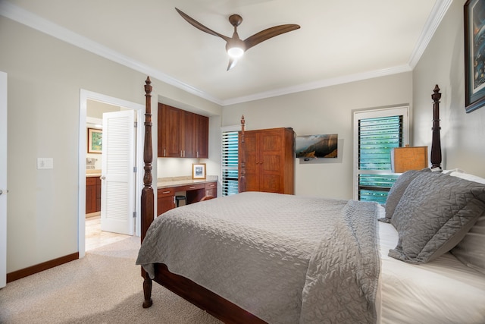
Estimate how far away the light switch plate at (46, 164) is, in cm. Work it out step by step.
Edges: (36, 163), (53, 163)
Real span ≈ 19.0 cm
Span in the image = 53 - 36 = 17 px
Focal length ≈ 200 px
Depth = focal length * real span / span in the image = 200 * 19.0 / 17 = 223.5 cm
